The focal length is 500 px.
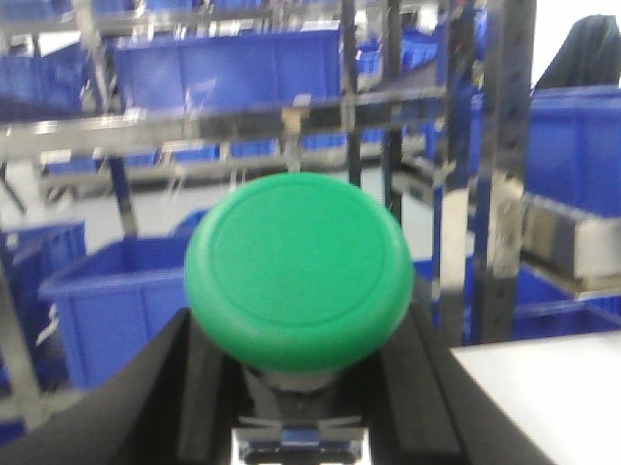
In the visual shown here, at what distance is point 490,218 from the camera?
75.7cm

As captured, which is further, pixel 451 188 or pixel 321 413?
pixel 451 188

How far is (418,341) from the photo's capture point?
98mm

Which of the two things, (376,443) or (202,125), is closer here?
(376,443)

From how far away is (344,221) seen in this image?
0.087 meters

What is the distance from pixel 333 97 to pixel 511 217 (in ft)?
1.523

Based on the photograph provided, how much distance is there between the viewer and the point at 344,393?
3.82 inches

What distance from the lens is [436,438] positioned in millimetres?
74

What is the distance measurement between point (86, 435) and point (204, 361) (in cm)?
2.9

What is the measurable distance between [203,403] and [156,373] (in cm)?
1.0

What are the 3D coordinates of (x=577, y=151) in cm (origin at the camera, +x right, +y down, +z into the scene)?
(39.1, -11.9, 74.8)

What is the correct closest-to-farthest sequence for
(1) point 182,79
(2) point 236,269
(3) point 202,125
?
(2) point 236,269 → (3) point 202,125 → (1) point 182,79

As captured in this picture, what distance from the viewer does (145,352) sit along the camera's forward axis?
91 mm

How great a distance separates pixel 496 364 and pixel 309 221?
25.61 inches

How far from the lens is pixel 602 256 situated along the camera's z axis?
644mm

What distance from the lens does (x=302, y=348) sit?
0.076 m

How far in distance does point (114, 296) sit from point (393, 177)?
82.2cm

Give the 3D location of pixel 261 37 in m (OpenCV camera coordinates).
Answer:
(-0.095, -0.378, 0.957)

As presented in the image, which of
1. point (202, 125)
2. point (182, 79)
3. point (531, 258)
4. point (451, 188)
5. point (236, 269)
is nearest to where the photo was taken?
point (236, 269)

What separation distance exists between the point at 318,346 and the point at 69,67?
1262 mm

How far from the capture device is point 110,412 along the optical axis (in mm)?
73

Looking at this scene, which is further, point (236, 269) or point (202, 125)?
point (202, 125)

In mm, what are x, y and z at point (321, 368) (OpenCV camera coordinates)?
(2, 21, 78)
